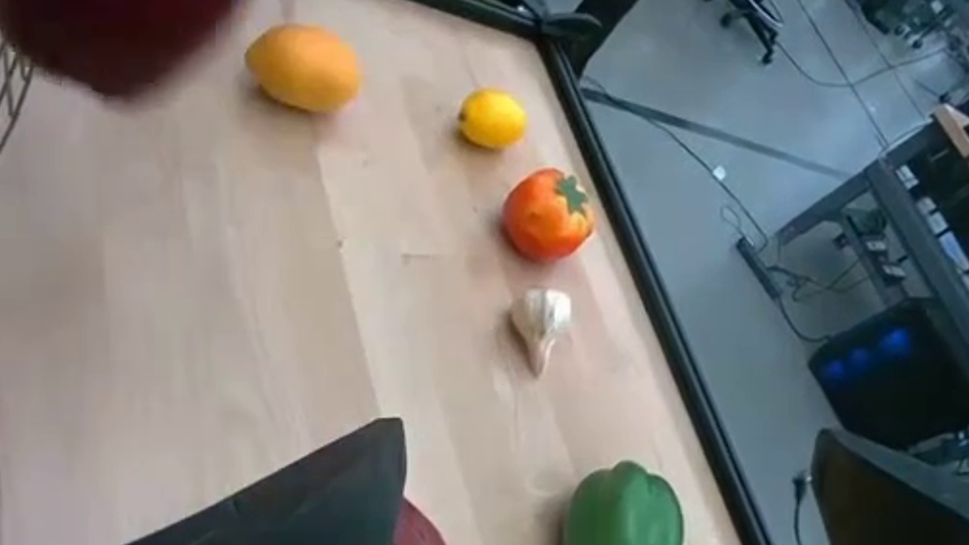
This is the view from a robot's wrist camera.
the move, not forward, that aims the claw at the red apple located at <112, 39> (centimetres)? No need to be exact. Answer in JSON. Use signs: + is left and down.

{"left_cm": 16, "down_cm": -8}

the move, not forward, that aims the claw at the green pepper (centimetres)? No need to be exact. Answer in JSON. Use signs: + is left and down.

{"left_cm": -3, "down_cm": 19}

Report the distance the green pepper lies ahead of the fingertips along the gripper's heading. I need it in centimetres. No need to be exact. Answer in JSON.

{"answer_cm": 24}

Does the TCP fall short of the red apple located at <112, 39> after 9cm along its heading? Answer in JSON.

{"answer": true}

